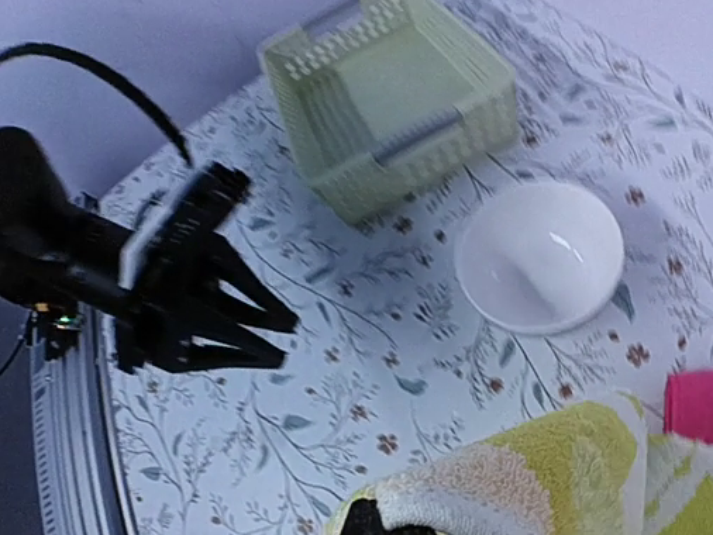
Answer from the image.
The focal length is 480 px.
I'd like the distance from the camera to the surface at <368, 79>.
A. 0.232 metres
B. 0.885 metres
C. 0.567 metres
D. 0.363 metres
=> C
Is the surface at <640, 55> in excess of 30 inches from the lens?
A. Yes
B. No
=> B
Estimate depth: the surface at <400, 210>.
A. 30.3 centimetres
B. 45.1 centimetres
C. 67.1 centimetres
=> B
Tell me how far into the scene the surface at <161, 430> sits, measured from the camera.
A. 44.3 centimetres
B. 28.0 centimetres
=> A
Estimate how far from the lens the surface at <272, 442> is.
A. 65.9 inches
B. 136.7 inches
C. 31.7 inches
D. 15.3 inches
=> D
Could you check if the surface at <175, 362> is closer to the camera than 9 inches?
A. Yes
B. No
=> B
